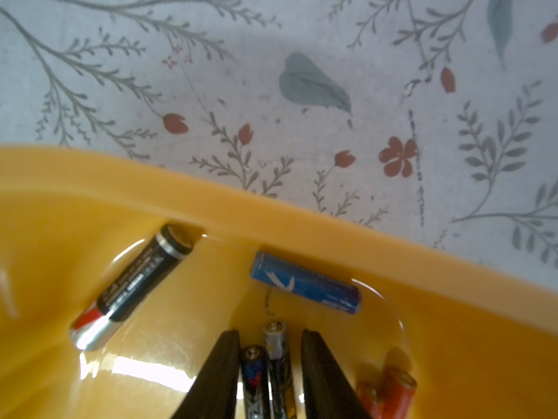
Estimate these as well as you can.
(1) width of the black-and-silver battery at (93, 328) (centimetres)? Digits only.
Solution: 1
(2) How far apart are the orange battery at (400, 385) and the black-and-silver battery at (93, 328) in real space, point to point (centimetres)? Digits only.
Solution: 12
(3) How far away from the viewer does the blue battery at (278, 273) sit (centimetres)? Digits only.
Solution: 9
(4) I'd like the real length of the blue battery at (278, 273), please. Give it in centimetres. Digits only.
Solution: 4
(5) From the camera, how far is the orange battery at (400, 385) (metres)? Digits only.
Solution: 0.10
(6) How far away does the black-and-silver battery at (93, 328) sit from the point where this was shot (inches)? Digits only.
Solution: 3
